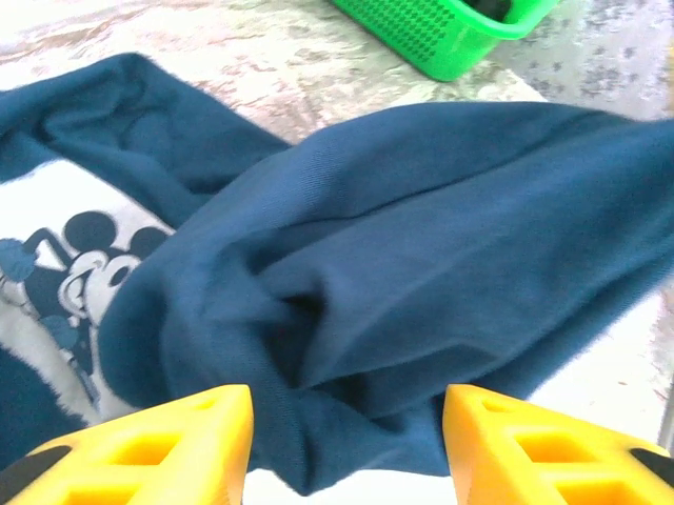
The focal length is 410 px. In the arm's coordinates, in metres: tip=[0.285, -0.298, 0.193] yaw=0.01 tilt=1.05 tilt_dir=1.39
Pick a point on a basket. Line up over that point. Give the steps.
Basket: at (443, 37)
Spot straight below the gripper: (251, 472)
Offset right in the image ≈ 0.140 m
Offset up in the image ≈ 0.403 m
Image right, in the arm's axes = (cos(yaw), sin(yaw)) = (cos(0.01), sin(0.01)) = (1.000, 0.010)
Image up, in the arm's axes = (-sin(yaw), cos(yaw)) = (-0.010, 1.000)
Move = offset right * image right + offset up * image up = 0.140 * (1.000, 0.010) + 0.403 * (-0.010, 1.000) = (0.136, 0.404) m
Goal = tip + move = (0.285, -0.298) + (0.136, 0.404) = (0.421, 0.106) m
Length of the move = sqrt(0.136^2 + 0.404^2) = 0.426 m
Lined up before moving (within 0.02 m)? 0.426 >= 0.02, so no
